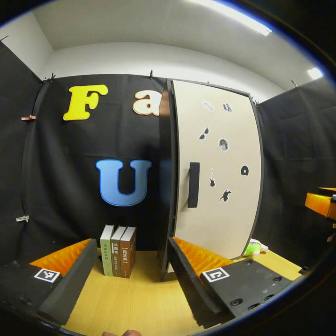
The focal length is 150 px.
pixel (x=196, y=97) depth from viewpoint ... 47.3 centimetres
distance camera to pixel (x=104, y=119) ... 77.4 centimetres
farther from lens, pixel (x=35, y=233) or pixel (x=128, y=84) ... pixel (x=128, y=84)
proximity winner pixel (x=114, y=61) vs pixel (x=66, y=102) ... pixel (x=66, y=102)
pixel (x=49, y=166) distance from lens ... 62.9 centimetres
